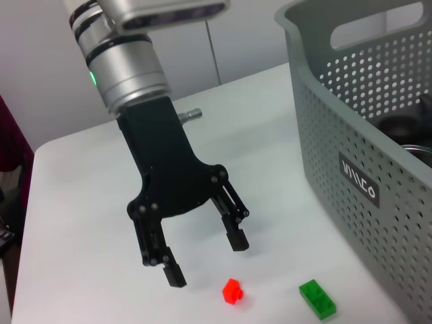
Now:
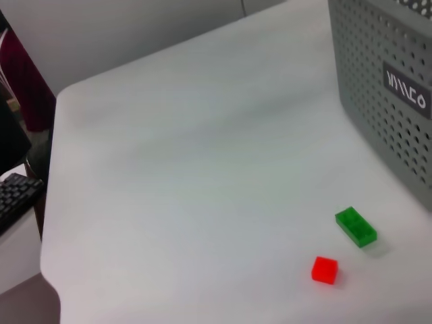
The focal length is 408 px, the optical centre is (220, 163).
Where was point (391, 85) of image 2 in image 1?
[346, 172]
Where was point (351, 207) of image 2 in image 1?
[313, 280]
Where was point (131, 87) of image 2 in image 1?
[108, 146]
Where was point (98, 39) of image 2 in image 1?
[79, 97]
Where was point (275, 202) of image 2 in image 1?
[244, 272]
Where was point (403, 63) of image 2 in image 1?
[356, 157]
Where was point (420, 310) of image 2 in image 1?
out of view
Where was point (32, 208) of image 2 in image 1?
[1, 259]
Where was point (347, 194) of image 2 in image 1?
[310, 265]
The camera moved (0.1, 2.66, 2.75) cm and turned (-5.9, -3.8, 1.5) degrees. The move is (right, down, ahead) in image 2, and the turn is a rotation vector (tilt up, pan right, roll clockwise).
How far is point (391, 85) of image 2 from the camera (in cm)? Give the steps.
Same point in image 1: (346, 172)
Lens distortion: small
Without the rotation = (346, 172) rotated by (5.9, 3.8, -1.5) degrees = (376, 126)
Disparity in y = 126 - 85 = 41 px
Pixels from centre = 126 - 163 = -37 px
Depth = (focal length * move down - pixels from centre * move ahead) / disparity = (408 * 2.66 - (-37) * 2.75) / 41 = (1085.28 - (-101.75)) / 41 = 1187.03 / 41 = 29.0 cm
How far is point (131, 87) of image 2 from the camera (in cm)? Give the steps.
Same point in image 1: (108, 146)
Lens distortion: small
Without the rotation = (108, 146) rotated by (5.9, 3.8, -1.5) degrees = (135, 107)
Disparity in y = 107 - 87 = 20 px
Pixels from centre = 107 - 163 = -56 px
Depth = (focal length * move down - pixels from centre * move ahead) / disparity = (408 * 2.66 - (-56) * 2.75) / 20 = (1085.28 - (-154)) / 20 = 1239.28 / 20 = 62.0 cm
